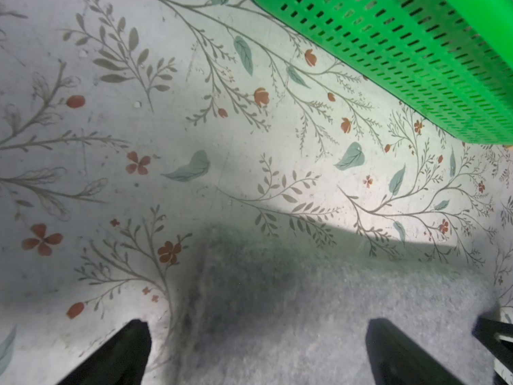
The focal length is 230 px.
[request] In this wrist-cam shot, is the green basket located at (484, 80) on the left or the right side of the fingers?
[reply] From what I can see, right.
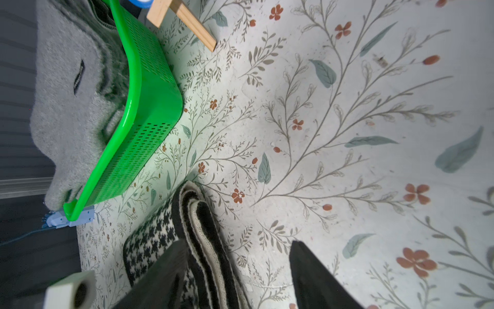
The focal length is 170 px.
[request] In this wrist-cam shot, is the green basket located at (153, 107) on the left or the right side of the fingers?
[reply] From what I can see, left.
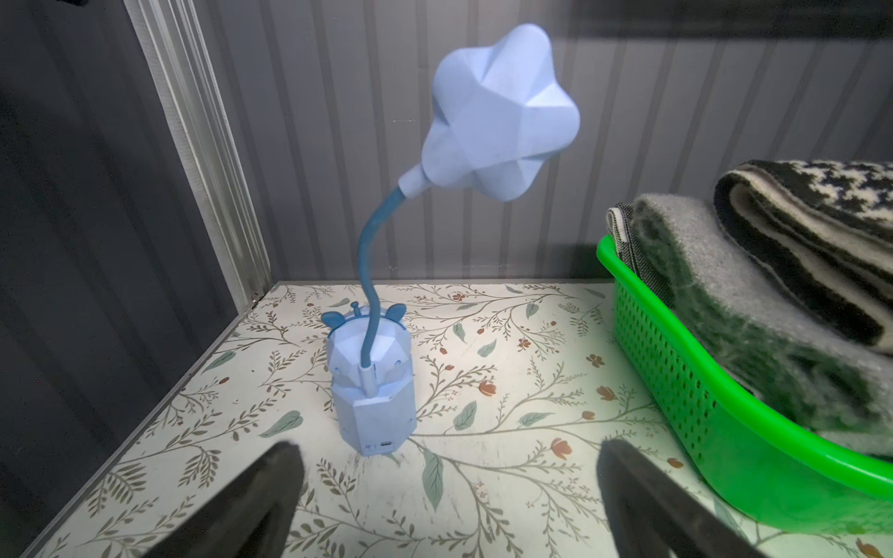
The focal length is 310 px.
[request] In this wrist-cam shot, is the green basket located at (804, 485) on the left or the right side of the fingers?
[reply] From what I can see, right.
